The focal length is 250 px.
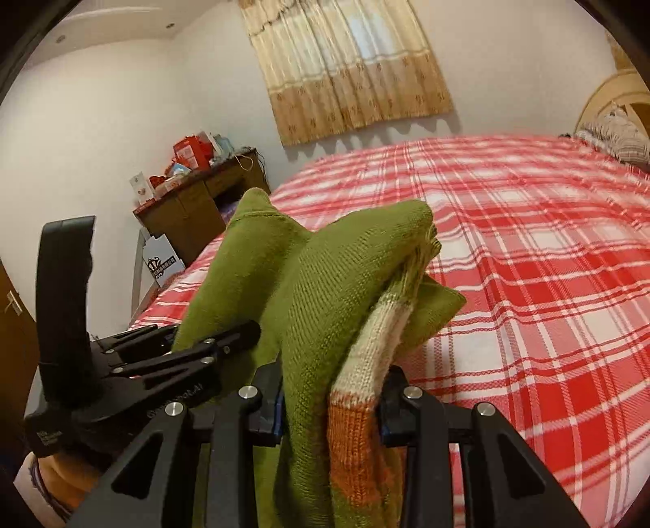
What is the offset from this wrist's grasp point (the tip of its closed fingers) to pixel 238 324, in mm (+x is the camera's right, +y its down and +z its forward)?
(-61, -7, 27)

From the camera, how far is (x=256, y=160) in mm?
2006

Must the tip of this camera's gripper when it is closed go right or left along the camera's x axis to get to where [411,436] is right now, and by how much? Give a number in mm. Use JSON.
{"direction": "right", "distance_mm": 24}

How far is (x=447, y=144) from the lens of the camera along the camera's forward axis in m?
0.815

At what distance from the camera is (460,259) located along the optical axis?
0.878 ft

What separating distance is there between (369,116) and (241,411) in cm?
198.5

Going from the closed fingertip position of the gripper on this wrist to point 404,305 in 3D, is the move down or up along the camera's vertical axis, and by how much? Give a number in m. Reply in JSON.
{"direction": "up", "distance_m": 0.027}

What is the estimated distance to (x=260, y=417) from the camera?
68mm

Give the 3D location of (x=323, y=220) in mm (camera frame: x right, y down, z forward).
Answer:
(-9, -113, 474)

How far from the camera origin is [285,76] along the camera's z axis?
58.74 inches

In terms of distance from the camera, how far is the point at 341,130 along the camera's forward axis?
1.707 m

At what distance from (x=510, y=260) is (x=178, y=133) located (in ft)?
8.347

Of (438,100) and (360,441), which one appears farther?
(438,100)

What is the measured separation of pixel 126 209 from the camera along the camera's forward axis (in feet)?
4.386

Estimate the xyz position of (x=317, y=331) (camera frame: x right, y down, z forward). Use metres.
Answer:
(-0.004, 0.017, 0.080)

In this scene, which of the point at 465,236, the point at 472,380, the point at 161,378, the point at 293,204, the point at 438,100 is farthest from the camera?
the point at 438,100

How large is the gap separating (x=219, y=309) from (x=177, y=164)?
203.1 cm

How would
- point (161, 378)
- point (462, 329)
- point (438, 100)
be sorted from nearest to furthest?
point (161, 378)
point (462, 329)
point (438, 100)

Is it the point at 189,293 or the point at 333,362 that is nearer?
the point at 333,362

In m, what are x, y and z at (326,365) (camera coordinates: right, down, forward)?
(-0.001, 0.027, 0.076)

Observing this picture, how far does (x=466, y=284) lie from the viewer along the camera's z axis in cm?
23.4

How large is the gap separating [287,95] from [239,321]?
83.20 inches

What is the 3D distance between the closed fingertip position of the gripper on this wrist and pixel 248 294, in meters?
0.069

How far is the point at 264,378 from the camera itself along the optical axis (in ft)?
0.283

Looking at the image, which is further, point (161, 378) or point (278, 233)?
point (278, 233)

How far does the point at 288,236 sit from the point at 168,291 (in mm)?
404

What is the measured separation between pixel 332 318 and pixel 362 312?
0.034 ft
